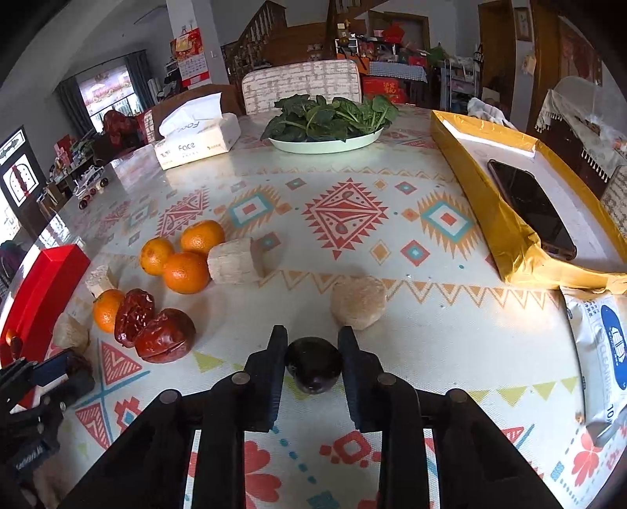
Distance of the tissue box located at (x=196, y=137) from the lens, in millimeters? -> ~313 millimeters.
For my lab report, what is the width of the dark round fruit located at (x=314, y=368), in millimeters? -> ~25 millimeters.
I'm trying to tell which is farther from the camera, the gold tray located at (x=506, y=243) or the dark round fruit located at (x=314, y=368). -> The gold tray.
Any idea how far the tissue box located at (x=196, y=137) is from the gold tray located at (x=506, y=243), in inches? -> ~16.5 inches.
